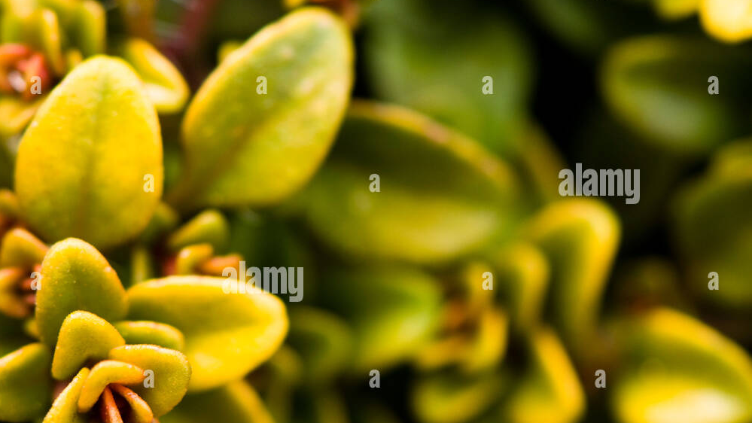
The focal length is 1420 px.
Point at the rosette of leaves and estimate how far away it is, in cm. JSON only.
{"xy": [118, 220], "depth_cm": 6.1}
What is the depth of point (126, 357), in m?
0.056
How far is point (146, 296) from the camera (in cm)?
5.9
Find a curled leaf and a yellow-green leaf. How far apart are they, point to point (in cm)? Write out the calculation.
Curled leaf: at (92, 157), depth ≈ 6.0 cm
Yellow-green leaf: at (406, 190), depth ≈ 7.3 cm
Offset across the image ≈ 1.5 cm
Depth offset = 7.3 - 6.0 = 1.3 cm
Distance = sqrt(offset across the image^2 + depth offset^2) = sqrt(1.5^2 + 1.3^2) = 2.0 cm
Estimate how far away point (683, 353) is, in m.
0.074
